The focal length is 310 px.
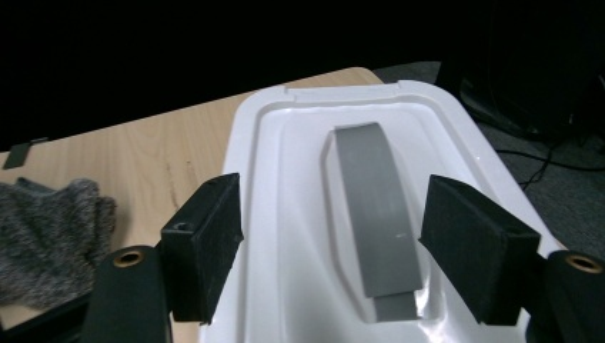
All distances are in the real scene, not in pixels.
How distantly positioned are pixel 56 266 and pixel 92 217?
1.90 inches

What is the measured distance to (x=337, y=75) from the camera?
51.8cm

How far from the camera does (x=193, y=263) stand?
2.64 inches

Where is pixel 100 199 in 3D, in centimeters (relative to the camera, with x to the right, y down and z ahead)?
(-19.7, 2.7, 30.0)

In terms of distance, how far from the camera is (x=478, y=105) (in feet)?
4.789

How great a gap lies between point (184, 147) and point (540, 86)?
146.5 cm

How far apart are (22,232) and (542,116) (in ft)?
5.519

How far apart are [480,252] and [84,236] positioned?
314 mm

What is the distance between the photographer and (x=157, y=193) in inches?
13.79

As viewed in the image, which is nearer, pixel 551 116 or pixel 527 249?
pixel 527 249

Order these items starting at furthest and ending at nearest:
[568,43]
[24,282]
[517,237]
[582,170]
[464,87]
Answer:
[464,87], [582,170], [568,43], [24,282], [517,237]

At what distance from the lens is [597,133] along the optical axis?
137.7 centimetres

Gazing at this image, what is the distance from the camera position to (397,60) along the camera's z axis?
1468 mm

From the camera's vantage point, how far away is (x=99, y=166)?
381 millimetres

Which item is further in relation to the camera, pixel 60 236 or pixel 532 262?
pixel 60 236

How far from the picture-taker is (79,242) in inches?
10.74

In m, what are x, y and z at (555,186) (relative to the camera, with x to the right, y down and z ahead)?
(1.009, 0.060, 1.225)

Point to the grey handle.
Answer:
(374, 215)
